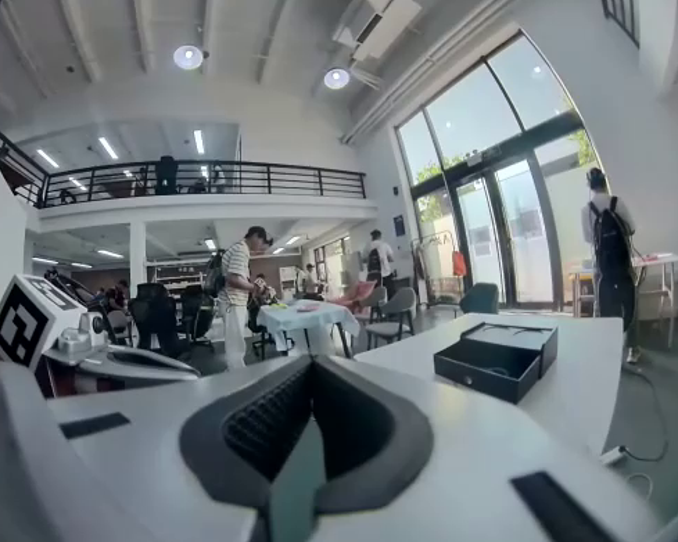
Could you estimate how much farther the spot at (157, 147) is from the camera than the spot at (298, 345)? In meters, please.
1.23m

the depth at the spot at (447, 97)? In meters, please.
3.35m

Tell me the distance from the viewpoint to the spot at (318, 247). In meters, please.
6.79m

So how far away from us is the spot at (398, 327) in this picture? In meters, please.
2.07m

